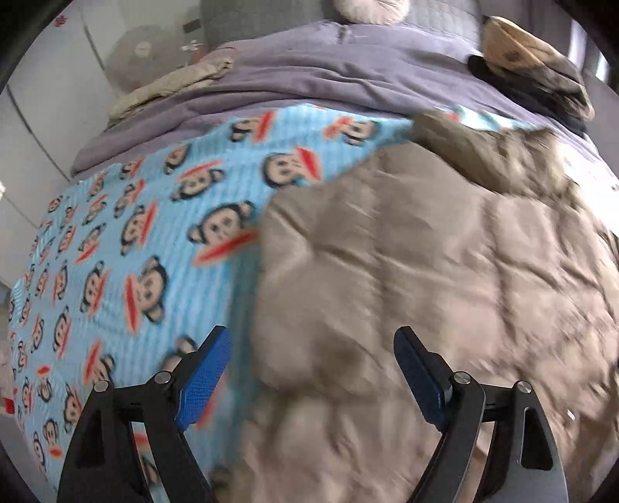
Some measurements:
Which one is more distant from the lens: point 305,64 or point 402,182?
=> Point 305,64.
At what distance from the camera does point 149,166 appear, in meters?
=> 0.346 metres.
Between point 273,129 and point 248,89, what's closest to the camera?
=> Point 273,129.
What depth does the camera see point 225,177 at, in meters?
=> 0.279 metres.
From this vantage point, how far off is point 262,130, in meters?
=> 0.302 metres.
